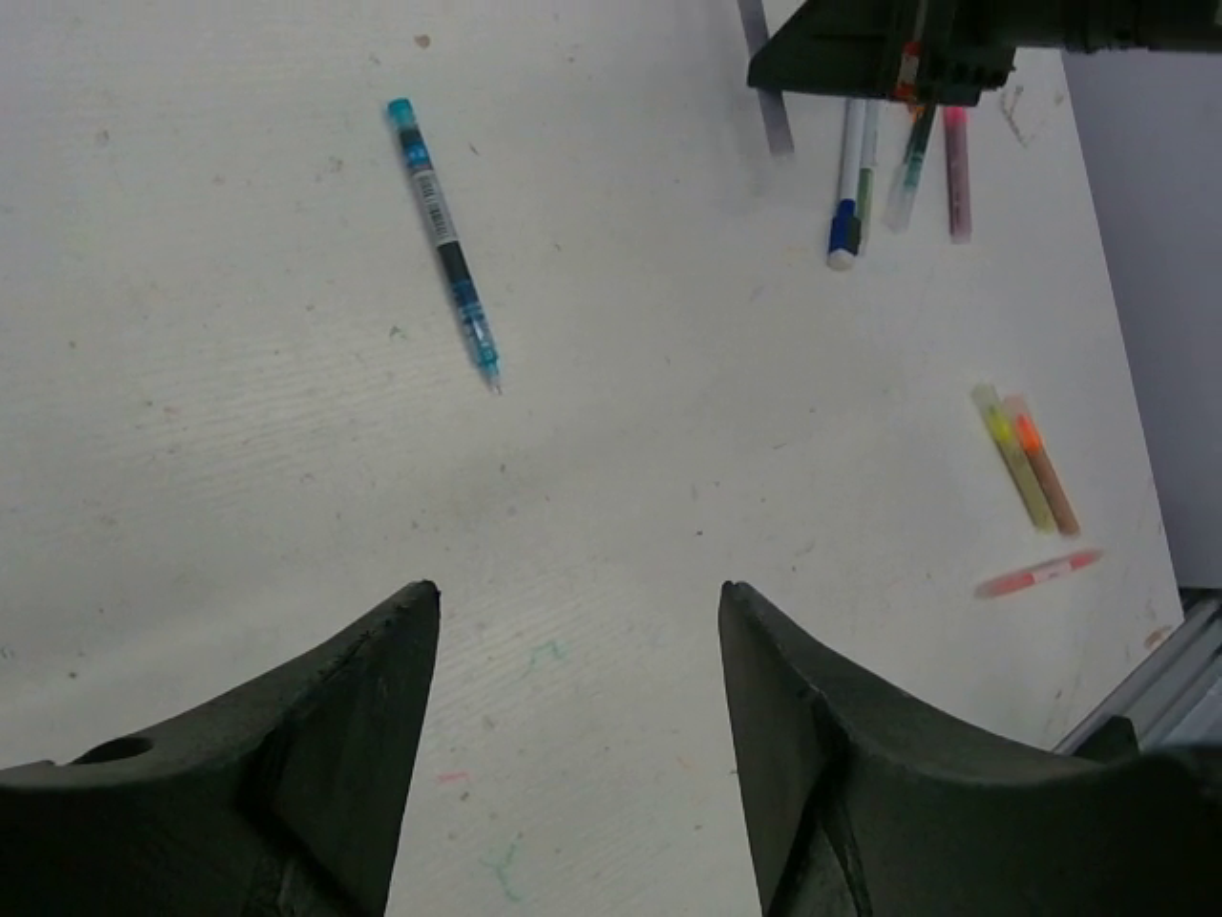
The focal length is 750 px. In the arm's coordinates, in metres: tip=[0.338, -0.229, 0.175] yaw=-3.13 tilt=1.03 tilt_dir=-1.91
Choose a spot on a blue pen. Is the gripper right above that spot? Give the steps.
Blue pen: at (401, 113)
Going straight down, the gripper lands at: (385, 561)
Offset right in the picture: about -0.003 m
Offset up in the picture: about 0.177 m
Picture right, in the arm's axes = (cos(yaw), sin(yaw)) = (cos(-3.13), sin(-3.13)) = (-1.000, -0.012)
Picture up, in the arm's axes = (-sin(yaw), cos(yaw)) = (0.012, -1.000)
Move = offset right * picture right + offset up * picture up = -0.003 * (-1.000, -0.012) + 0.177 * (0.012, -1.000) = (0.005, -0.177) m
Goal = tip + move = (0.338, -0.229) + (0.005, -0.177) = (0.343, -0.406) m
Length of the move = sqrt(0.005^2 + (-0.177)^2) = 0.177 m
Lined up (within 0.02 m)? 0.177 >= 0.02, so no
